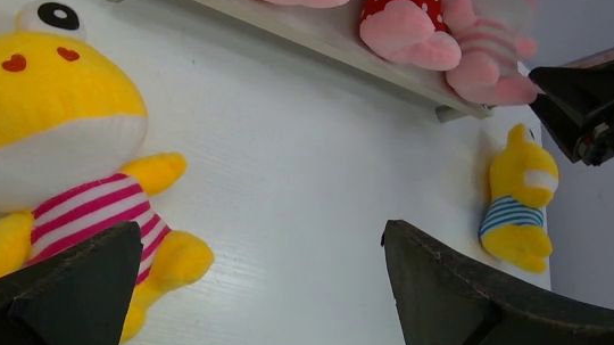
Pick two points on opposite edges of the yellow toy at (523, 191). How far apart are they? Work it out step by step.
True size ~ 17.8 cm
Edge pixels: (512, 262), (532, 138)
Apparent size = sqrt((532 - 512)**2 + (262 - 138)**2) = 126 px
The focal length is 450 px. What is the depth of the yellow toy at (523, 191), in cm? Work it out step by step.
Depth = focal length * true size / apparent size = 450 * 17.8 / 126 = 63.6 cm
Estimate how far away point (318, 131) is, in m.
0.455
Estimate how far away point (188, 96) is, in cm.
36.3
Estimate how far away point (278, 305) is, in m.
0.383
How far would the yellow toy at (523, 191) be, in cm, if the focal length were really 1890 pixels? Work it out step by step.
Depth = focal length * true size / apparent size = 1890 * 17.8 / 126 = 267.0 cm
